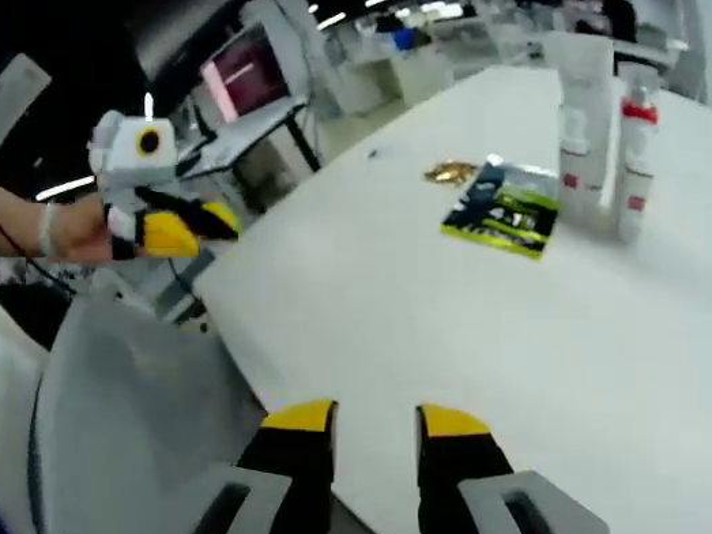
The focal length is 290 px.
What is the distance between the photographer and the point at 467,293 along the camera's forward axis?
0.23 m

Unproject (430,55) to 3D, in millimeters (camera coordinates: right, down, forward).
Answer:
(638, -1897, 2005)

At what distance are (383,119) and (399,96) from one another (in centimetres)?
69.6

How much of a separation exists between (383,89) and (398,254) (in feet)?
11.78

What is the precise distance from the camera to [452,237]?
287 millimetres

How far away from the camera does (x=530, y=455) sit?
0.13 m

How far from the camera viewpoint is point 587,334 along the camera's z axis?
16.1 cm

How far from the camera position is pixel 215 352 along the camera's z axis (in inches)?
12.03

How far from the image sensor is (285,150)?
1822 millimetres

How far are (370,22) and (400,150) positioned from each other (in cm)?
460.8

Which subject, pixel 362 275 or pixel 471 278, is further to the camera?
pixel 362 275

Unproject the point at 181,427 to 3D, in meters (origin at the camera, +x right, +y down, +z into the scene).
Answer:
(-0.146, 0.130, 0.179)

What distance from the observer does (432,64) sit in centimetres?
207.3

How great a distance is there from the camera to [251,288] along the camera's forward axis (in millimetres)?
367

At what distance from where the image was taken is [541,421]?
5.51 inches

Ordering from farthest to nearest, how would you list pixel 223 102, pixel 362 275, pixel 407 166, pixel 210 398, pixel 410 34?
pixel 410 34 > pixel 223 102 > pixel 407 166 > pixel 362 275 > pixel 210 398

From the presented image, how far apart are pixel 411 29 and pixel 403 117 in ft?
7.95

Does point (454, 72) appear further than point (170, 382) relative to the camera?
Yes

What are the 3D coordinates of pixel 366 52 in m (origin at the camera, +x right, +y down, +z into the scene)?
(0.087, -2.395, 2.572)

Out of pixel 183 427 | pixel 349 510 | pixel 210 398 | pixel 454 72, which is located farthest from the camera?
pixel 454 72

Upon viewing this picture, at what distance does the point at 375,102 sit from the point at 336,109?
1.812 ft

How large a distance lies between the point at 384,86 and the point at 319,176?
3.32 metres
